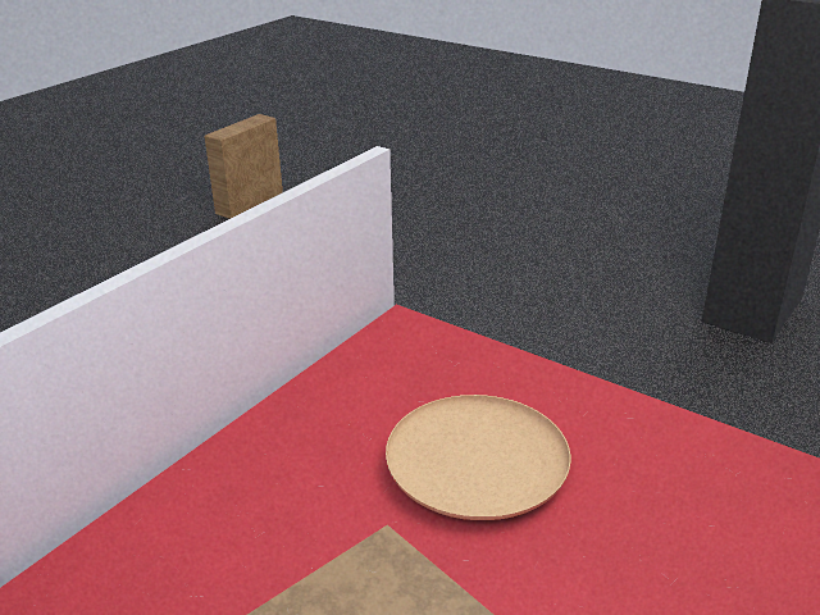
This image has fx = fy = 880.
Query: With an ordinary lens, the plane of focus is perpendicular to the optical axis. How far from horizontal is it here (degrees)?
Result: 59
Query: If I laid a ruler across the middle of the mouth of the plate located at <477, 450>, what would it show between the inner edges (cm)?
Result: 18.9
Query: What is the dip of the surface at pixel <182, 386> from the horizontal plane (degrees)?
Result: 90
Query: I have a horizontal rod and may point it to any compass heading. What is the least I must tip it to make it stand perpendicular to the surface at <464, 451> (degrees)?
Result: 90
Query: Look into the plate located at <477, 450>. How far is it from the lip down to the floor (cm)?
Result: 1.8
